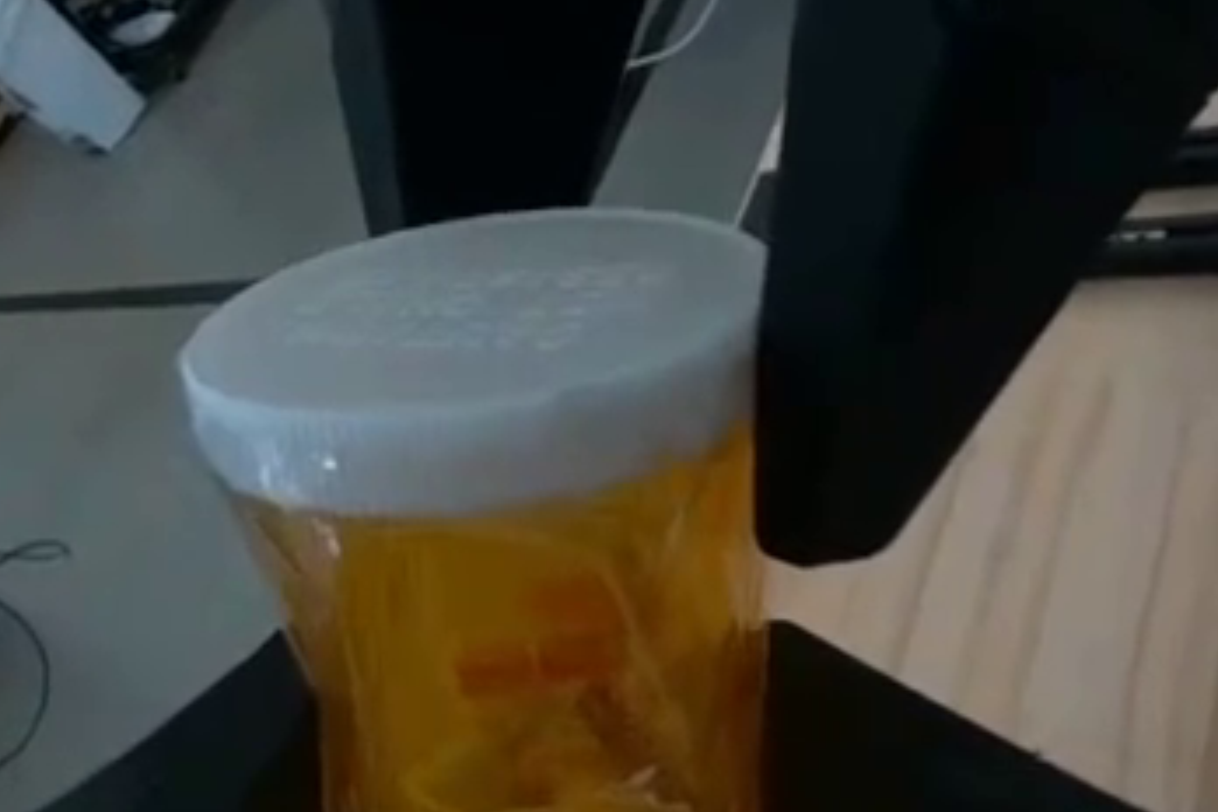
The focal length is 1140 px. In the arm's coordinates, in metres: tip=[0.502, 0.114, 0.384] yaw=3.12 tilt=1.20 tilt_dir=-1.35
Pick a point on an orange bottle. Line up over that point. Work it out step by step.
Orange bottle: pixel (519, 670)
Going straight down, the gripper lands at: (560, 683)
Gap right in the picture: about 0.009 m (as if seen from straight overhead; perspective puts the point's pixel left of the landing spot)
Gap up in the picture: about -0.019 m
Picture right, in the arm's axes = (cos(yaw), sin(yaw)) = (cos(3.12), sin(3.12)) = (-1.000, 0.022)
Picture up, in the arm's axes = (-sin(yaw), cos(yaw)) = (-0.022, -1.000)
Move = gap right * picture right + gap up * picture up = 0.009 * (-1.000, 0.022) + (-0.019) * (-0.022, -1.000) = (-0.009, 0.019) m
Target = tip + move = (0.502, 0.114) + (-0.009, 0.019) = (0.493, 0.133) m
Distance to move = sqrt((-0.009)^2 + 0.019^2) = 0.021 m
Lined up already (within 0.02 m)? 0.021 >= 0.02, so no
